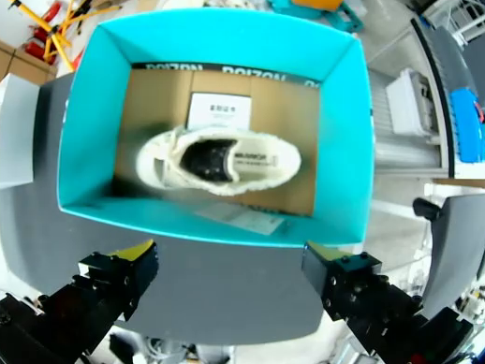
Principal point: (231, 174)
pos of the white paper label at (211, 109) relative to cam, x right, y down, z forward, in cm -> (-3.5, -11.8, 34.0)
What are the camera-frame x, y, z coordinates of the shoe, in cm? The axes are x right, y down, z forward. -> (-1.5, -1.9, 26.0)
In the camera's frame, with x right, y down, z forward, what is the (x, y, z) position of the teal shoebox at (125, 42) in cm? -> (-17.9, -22.6, 24.8)
